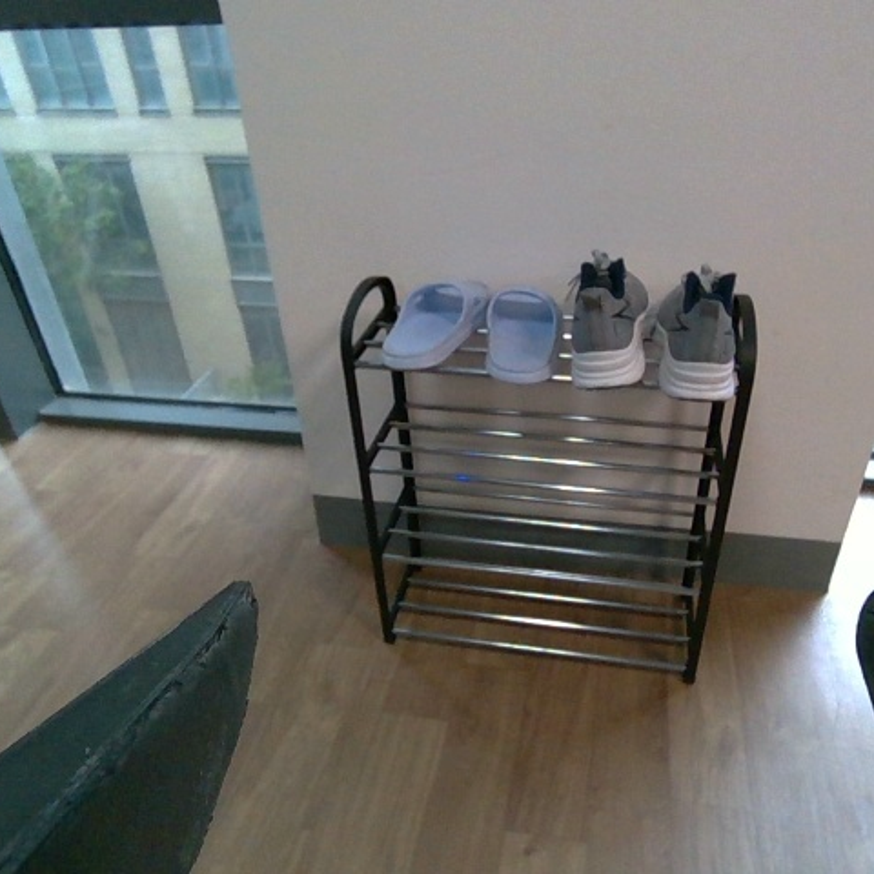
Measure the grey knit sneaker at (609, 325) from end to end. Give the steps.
Actual size ≈ 14.0 cm
Edges: (609, 259), (609, 386)
Apparent size = 386 - 259 = 127 px
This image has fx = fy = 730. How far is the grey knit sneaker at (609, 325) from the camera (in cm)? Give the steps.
Distance = focal length * actual size / apparent size = 730 * 14.0 / 127 = 80.5 cm
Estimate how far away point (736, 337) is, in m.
0.821
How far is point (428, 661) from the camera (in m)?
1.106
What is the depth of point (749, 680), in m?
1.057
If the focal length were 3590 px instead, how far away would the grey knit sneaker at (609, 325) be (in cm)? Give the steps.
Distance = focal length * actual size / apparent size = 3590 * 14.0 / 127 = 395.7 cm
